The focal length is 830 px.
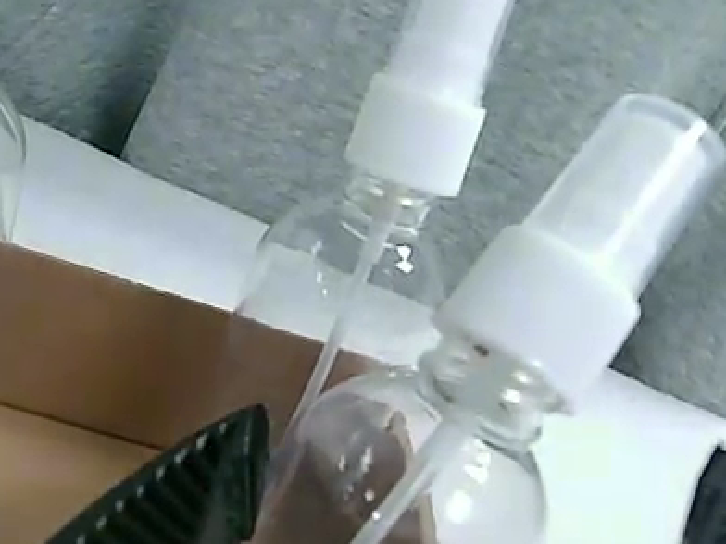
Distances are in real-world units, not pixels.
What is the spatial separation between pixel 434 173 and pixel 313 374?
0.165ft

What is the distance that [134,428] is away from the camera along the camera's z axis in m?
0.228

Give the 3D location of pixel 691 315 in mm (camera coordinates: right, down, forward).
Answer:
(136, 18, 352)

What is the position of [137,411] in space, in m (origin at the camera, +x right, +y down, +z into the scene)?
(-0.062, 0.038, 0.224)

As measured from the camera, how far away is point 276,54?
0.332 m

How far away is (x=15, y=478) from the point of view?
0.208 metres

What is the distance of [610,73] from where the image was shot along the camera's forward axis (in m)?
0.312

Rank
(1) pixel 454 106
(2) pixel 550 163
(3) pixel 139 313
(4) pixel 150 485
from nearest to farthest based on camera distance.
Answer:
(4) pixel 150 485, (1) pixel 454 106, (3) pixel 139 313, (2) pixel 550 163

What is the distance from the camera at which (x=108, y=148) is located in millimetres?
389

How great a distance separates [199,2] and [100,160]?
0.094 m

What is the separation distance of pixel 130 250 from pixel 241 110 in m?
0.074

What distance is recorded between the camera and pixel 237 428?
0.125 m

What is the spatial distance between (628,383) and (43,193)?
26.3cm

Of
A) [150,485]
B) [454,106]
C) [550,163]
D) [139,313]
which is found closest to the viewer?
[150,485]

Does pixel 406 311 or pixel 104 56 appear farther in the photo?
pixel 104 56

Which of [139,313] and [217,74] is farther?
[217,74]

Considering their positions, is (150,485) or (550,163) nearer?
(150,485)

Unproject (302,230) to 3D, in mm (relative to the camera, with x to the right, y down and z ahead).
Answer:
(-12, -9, 172)

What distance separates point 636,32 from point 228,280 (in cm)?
17.5

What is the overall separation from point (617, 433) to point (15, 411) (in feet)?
0.738

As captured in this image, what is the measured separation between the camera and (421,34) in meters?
0.151

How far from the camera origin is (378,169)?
156 millimetres

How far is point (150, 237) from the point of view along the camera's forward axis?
0.339 meters
